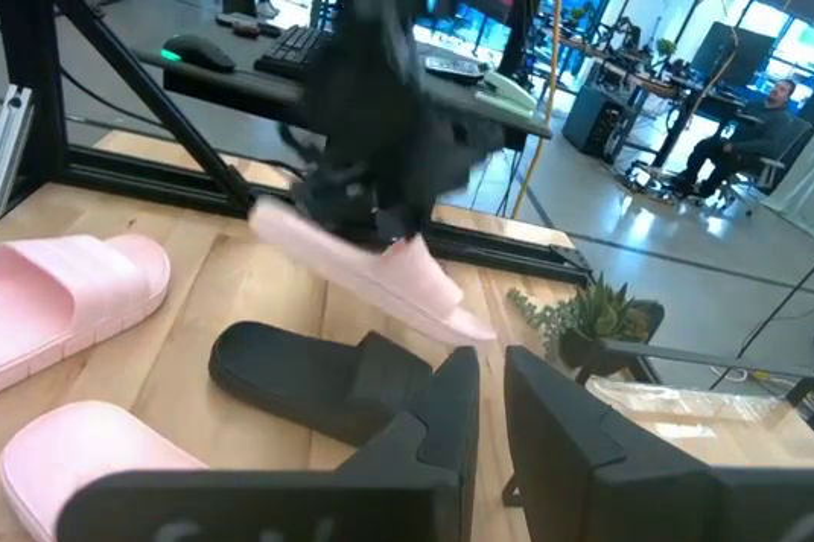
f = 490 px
To be in line with the shelved pink slide @ (85,442), the fingertips should slide 9.9 inches left.
The gap between the jaw tips and the black slide @ (333,385) is about 13.5 inches.
Measured in the wrist cam image, the shelved pink slide @ (85,442)'s vertical distance from the end effector's aim line is 6.3 inches down.
Counting only the direction the gripper points, the shelved pink slide @ (85,442) is ahead of the jaw tips by 6.5 inches.
